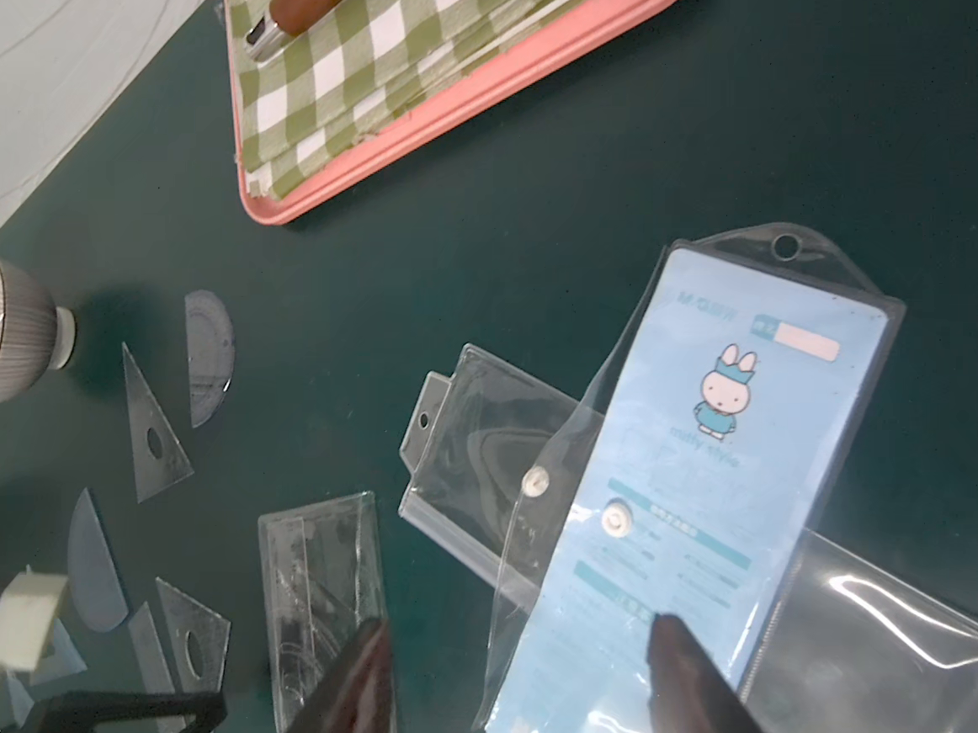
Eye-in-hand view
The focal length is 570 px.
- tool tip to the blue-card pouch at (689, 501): 14.1 cm
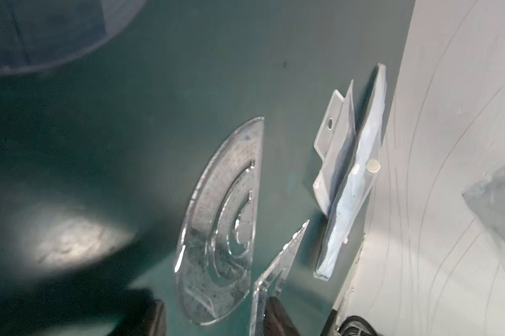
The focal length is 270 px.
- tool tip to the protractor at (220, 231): 3.2 cm
